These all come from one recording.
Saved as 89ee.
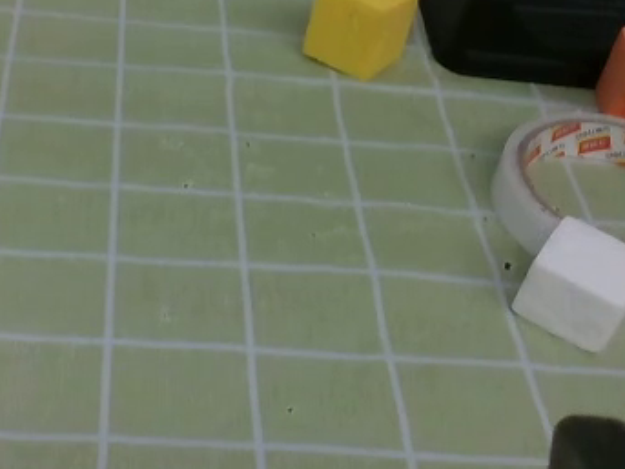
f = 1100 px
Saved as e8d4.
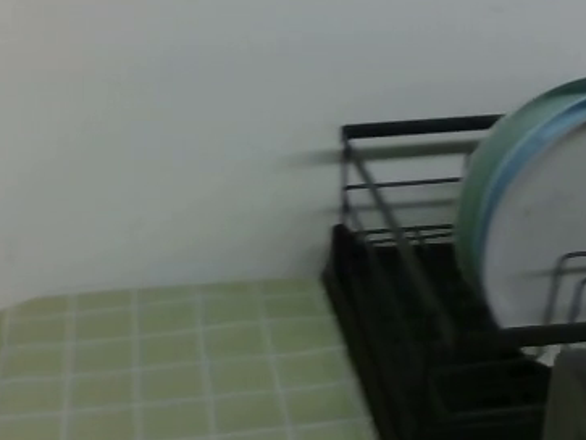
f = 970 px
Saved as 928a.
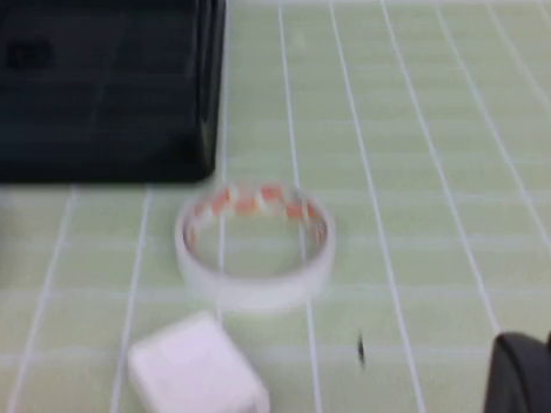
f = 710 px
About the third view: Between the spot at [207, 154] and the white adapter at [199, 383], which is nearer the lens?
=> white adapter at [199, 383]
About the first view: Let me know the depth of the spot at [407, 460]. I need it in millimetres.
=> 351
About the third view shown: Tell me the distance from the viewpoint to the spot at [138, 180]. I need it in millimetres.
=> 491
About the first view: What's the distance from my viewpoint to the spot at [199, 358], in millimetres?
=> 365
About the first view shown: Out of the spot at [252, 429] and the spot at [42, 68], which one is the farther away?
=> spot at [42, 68]
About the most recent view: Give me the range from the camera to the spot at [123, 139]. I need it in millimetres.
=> 477
